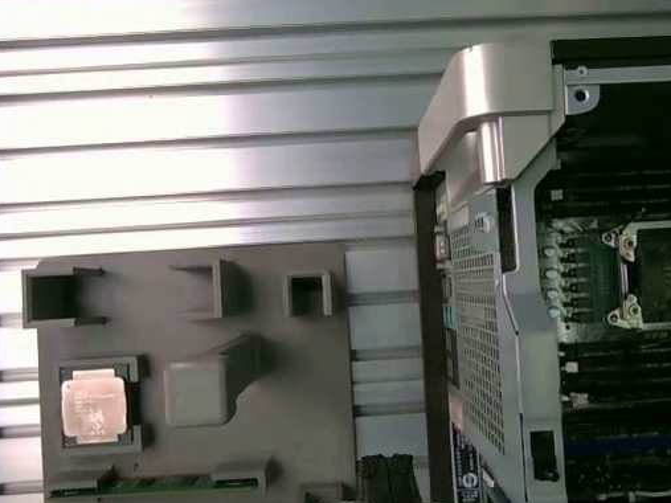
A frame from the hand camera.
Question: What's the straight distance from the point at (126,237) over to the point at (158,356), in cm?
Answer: Roughly 8.9 centimetres

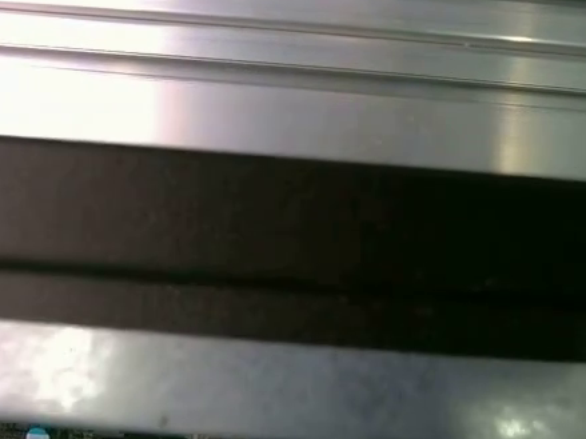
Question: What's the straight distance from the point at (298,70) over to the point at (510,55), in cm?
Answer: Roughly 8.4 centimetres

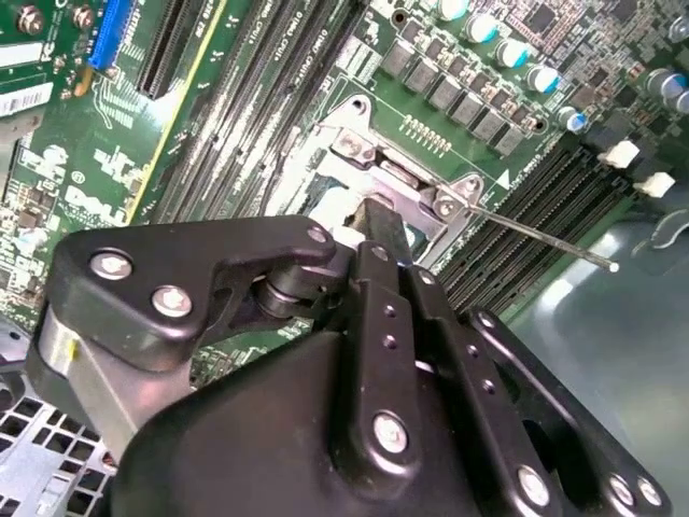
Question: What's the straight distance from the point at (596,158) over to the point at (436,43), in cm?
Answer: Roughly 7.3 centimetres

